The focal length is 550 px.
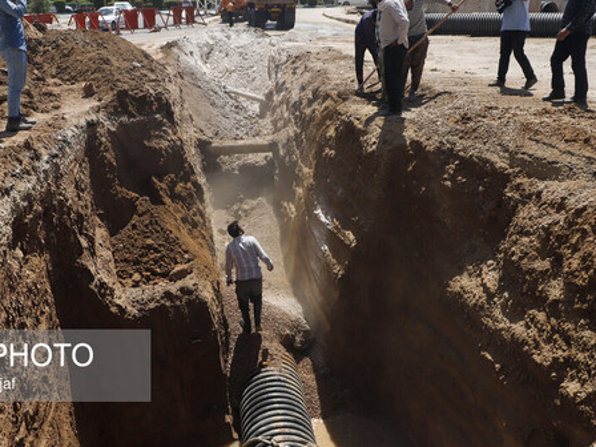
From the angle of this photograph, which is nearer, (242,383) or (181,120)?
(242,383)

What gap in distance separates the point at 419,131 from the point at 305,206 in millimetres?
3326

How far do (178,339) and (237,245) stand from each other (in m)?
1.55

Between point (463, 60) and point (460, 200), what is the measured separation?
9.14 m

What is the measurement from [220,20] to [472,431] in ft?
101

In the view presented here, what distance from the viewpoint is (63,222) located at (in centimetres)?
614

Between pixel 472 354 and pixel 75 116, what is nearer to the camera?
pixel 472 354

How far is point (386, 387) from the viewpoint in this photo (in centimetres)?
774

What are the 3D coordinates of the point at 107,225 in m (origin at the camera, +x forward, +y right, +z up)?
(7.63, -2.68, -0.03)

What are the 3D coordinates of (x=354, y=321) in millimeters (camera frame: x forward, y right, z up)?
(8203, 828, -1438)

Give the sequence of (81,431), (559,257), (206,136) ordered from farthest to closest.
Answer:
(206,136)
(81,431)
(559,257)

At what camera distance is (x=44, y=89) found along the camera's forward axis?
904cm

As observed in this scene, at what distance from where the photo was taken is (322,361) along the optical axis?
8953mm

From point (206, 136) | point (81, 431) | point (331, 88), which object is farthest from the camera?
point (206, 136)

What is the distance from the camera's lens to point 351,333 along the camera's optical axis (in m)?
8.27

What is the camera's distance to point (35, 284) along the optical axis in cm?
523

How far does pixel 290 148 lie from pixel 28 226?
729 centimetres

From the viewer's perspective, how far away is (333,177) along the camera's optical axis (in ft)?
29.3

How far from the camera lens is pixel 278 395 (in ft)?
23.5

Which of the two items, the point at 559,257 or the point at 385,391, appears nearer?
the point at 559,257

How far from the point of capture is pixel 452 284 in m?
6.13

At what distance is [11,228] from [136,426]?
318cm

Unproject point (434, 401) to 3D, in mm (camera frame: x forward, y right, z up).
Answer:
(6544, 1582, -2064)
